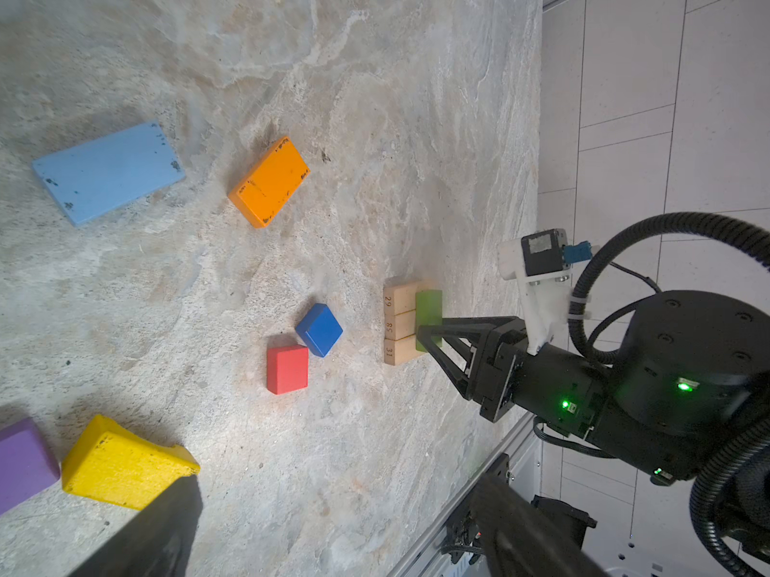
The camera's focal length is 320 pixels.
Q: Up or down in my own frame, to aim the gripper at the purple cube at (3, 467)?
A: Down.
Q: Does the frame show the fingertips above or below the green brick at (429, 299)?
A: Below.
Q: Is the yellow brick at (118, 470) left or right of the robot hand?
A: Left.
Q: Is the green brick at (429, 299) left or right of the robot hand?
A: Right.
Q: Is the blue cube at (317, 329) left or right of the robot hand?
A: Left.
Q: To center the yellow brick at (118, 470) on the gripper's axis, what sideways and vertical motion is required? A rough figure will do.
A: 11 centimeters to the left and 5 centimeters down.
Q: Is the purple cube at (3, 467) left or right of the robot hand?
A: Left.
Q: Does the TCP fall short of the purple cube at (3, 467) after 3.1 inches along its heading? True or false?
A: False.
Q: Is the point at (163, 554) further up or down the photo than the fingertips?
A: Down.
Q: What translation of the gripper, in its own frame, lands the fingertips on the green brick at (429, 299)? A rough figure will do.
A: 10 centimeters to the right, 6 centimeters down and 25 centimeters forward.
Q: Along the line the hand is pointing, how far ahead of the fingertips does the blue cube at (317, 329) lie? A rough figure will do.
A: 16 centimeters.
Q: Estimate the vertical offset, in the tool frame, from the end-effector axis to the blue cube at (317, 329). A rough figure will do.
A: 4 centimeters down.
